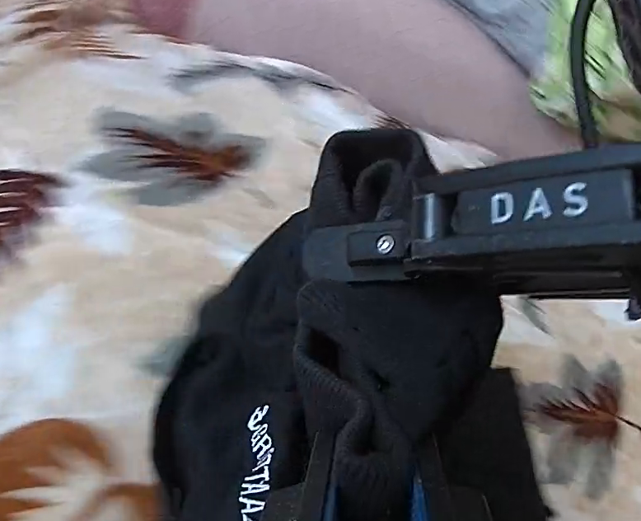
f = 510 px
<question>How far from the camera would you say the point at (x=634, y=115) is?</question>
<answer>about 579 mm</answer>
<question>Estimate the distance from the camera to the point at (x=426, y=39).</question>
<answer>about 587 mm</answer>
<question>Need depth of the point at (x=125, y=159) from the camera.</question>
<answer>about 350 mm</answer>
